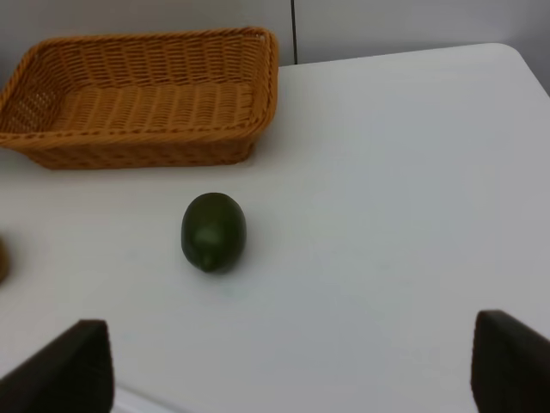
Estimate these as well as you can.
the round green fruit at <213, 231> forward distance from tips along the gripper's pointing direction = 11 inches
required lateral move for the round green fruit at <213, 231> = left
